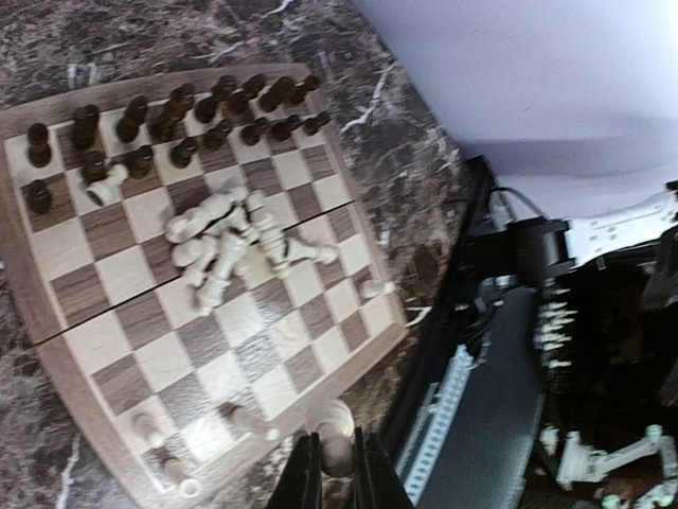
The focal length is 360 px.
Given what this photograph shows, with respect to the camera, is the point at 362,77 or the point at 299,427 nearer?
the point at 299,427

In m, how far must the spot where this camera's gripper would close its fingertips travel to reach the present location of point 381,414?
0.290

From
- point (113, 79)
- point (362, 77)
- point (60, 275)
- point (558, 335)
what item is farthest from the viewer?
point (558, 335)

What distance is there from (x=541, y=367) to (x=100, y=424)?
774 millimetres

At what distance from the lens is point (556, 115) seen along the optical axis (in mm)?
481

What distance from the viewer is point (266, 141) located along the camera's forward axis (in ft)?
0.912

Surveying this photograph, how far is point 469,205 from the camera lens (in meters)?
0.540

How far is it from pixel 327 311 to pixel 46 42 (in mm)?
317

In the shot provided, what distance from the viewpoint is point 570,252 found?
1.248 ft

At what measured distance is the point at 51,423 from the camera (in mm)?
167

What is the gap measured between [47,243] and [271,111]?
200mm

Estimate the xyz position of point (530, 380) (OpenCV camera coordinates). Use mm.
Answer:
(403, 250, 628)

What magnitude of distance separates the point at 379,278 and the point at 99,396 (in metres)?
0.256

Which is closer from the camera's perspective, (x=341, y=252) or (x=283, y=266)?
(x=283, y=266)

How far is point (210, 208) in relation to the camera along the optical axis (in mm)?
222

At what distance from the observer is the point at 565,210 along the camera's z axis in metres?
0.607

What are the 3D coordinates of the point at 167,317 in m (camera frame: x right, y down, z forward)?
(-0.101, 0.038, 0.210)

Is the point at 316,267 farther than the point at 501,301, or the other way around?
the point at 501,301

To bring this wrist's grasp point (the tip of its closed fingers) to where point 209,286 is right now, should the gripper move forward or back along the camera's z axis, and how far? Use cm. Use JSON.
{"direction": "forward", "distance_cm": 12.3}

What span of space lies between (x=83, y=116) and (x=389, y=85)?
39.2 centimetres

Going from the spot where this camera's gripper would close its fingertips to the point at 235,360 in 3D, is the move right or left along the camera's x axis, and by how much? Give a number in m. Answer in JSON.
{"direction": "left", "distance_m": 0.067}

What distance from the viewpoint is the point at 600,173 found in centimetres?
51.2

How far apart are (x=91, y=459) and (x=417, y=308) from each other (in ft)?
1.181

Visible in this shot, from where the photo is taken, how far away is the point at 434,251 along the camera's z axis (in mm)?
454

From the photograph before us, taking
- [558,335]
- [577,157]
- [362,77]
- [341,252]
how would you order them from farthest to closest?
[558,335]
[577,157]
[362,77]
[341,252]

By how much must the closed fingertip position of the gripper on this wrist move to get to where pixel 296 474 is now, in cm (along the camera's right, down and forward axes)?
(-1.0, -0.6, -2.3)

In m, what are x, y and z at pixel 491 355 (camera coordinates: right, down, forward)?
(0.253, 0.156, 0.520)
